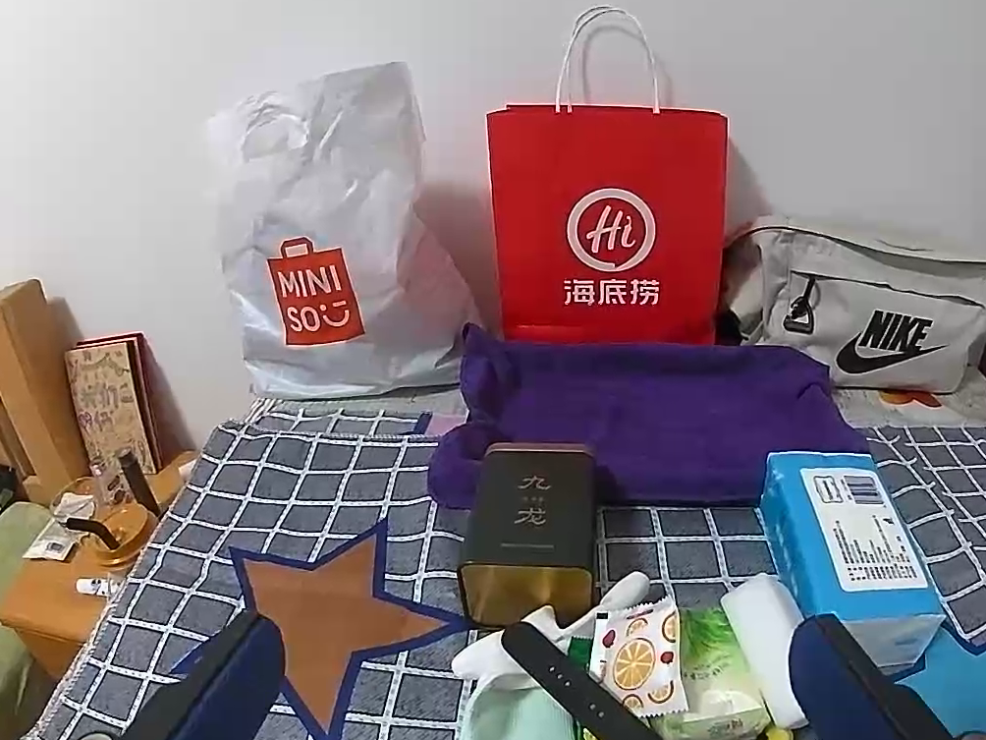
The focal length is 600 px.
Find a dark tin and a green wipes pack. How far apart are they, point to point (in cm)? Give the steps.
Dark tin: at (534, 531), depth: about 35.9 cm
Green wipes pack: at (710, 679), depth: about 27.8 cm
Gap across the image: about 11.0 cm
Depth gap = 35.9 - 27.8 = 8.1 cm
Distance = sqrt(gap across the image^2 + depth gap^2) = sqrt(11.0^2 + 8.1^2) = 13.7 cm
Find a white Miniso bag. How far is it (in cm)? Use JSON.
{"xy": [332, 236], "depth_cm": 47.9}
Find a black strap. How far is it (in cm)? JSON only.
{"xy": [597, 707], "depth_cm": 27.7}
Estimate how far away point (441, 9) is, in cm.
52.8
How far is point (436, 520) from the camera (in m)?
0.45
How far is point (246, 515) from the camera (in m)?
0.46
